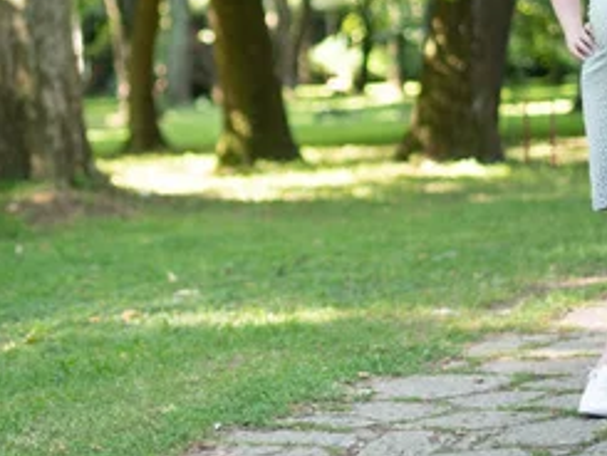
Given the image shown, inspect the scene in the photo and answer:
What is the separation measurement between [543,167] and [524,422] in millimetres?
13637

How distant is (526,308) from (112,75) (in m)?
58.5

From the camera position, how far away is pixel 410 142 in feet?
68.1

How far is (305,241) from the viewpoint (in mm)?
12967

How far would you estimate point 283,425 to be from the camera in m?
6.45

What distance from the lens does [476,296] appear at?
9.75 m

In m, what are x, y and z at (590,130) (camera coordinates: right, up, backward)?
(1.06, 0.36, -6.41)

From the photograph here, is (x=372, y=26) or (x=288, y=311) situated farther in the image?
(x=372, y=26)

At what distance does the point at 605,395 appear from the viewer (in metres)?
6.24

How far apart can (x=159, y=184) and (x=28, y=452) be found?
13.5 meters

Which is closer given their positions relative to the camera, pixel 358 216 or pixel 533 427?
pixel 533 427

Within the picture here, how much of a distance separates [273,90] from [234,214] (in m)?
6.19

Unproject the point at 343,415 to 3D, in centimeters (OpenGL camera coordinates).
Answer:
(15, -71, -661)

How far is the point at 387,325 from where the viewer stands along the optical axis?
8694 mm

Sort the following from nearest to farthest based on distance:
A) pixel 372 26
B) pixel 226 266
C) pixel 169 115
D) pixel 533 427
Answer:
1. pixel 533 427
2. pixel 226 266
3. pixel 169 115
4. pixel 372 26

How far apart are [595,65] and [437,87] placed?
1391 cm

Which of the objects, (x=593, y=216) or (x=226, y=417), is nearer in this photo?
(x=226, y=417)

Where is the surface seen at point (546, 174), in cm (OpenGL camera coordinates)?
(260, 58, -1867)

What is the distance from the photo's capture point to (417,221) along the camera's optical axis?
14210mm

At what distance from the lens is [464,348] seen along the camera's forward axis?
8.03 metres

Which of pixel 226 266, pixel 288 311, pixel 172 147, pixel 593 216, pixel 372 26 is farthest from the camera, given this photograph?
pixel 372 26

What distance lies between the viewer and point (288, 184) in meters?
18.9

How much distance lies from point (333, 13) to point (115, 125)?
111 feet
